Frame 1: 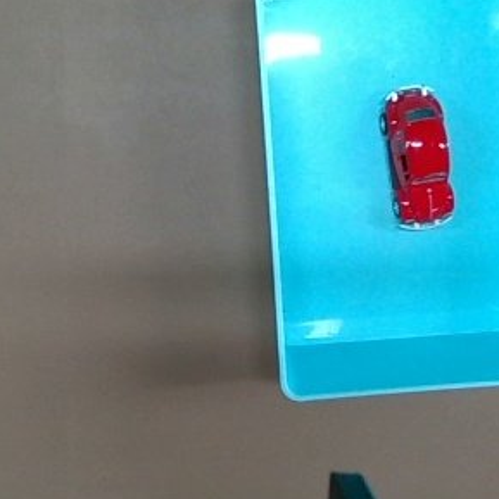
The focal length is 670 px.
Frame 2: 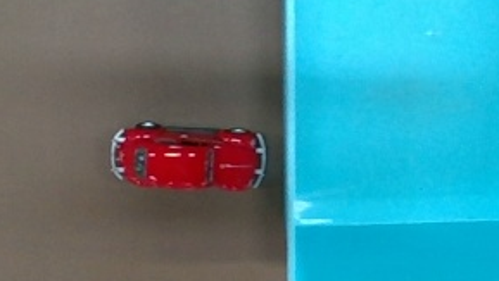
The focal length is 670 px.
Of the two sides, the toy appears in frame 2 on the left.
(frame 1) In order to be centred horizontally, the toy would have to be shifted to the left.
